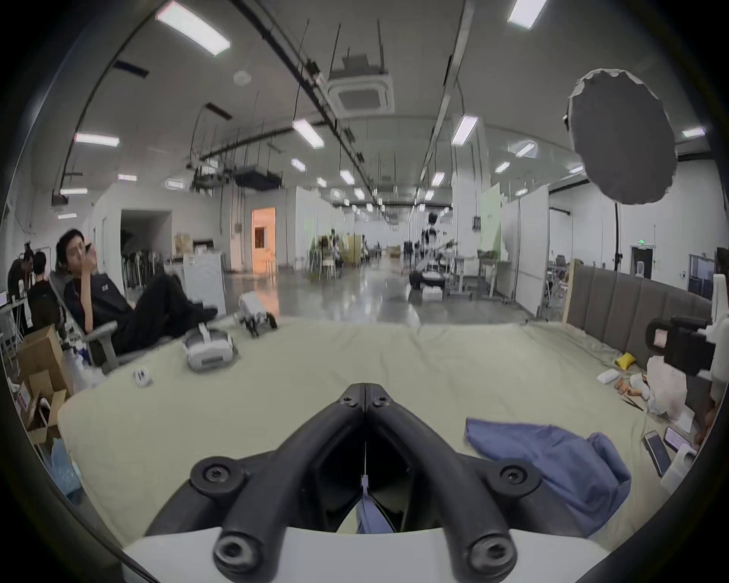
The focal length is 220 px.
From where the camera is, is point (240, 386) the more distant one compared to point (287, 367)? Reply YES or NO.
NO.

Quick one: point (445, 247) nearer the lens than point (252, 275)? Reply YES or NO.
YES.

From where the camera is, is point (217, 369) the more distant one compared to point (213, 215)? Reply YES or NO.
NO.

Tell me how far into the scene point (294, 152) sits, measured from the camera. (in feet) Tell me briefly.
It's roughly 19.7 ft from the lens.

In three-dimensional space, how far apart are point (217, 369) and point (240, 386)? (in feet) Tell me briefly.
approx 0.5 ft

